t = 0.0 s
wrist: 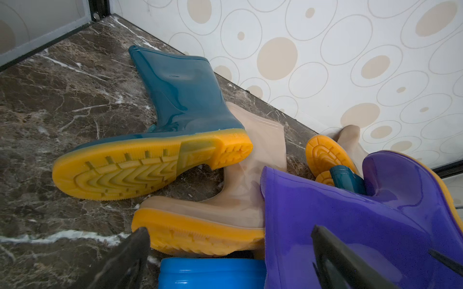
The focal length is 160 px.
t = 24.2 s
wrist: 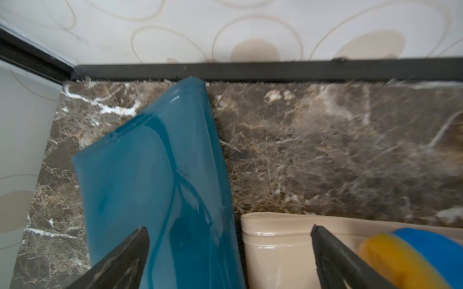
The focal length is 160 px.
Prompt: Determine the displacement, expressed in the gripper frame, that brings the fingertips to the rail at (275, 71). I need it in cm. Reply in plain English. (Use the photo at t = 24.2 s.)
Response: 5.2 centimeters right, 7.5 centimeters up and 13.4 centimeters forward to reach the rail at (275, 71).

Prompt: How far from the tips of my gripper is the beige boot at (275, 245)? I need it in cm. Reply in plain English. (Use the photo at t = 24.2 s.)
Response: Around 4.4 centimeters to the beige boot at (275, 245).

